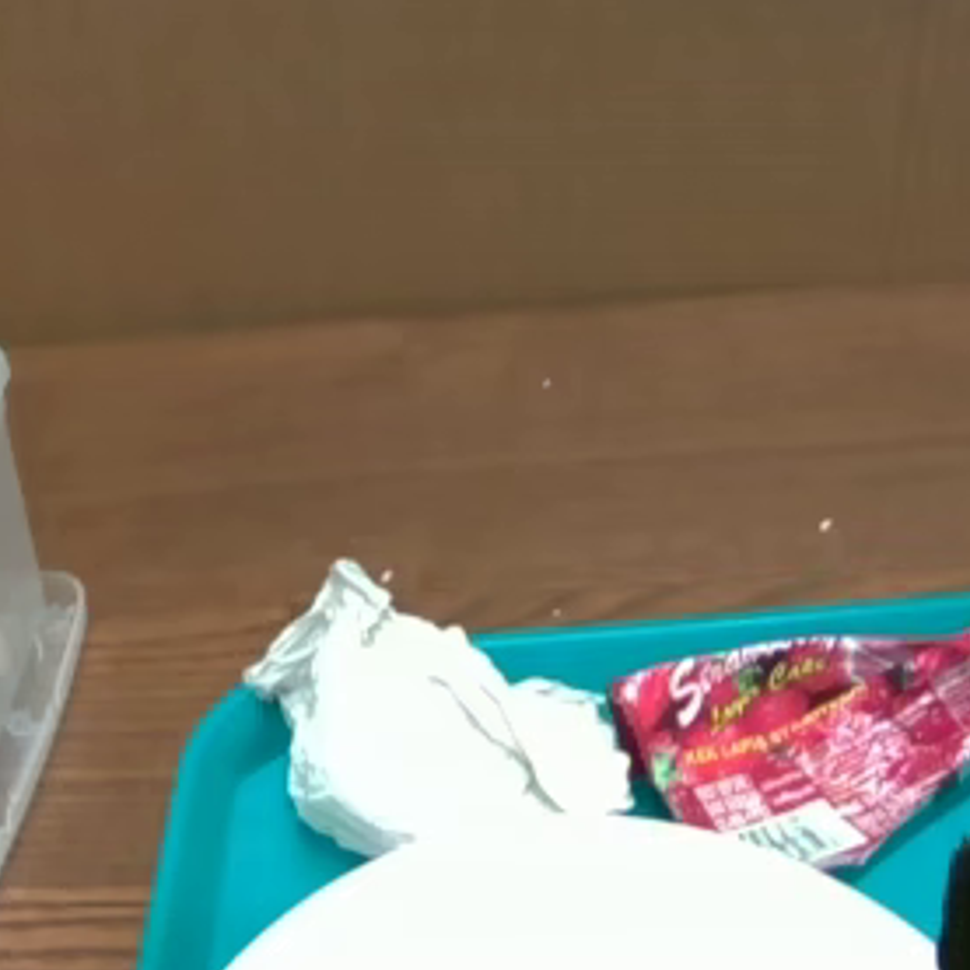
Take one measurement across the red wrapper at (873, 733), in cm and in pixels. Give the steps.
True size ≈ 5.0 cm
Edge pixels: (851, 638), (895, 825)
Apparent size = √((895 - 851)² + (825 - 638)²) = 192 px
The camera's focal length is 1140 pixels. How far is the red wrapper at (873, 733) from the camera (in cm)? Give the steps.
Distance from the camera = focal length × true size / apparent size = 1140 × 5.0 / 192 = 29.7 cm
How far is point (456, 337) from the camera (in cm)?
58.9
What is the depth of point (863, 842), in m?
0.282
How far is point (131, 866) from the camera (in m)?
0.313
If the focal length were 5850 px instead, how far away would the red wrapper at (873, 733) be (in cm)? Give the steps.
Distance from the camera = focal length × true size / apparent size = 5850 × 5.0 / 192 = 152.3 cm
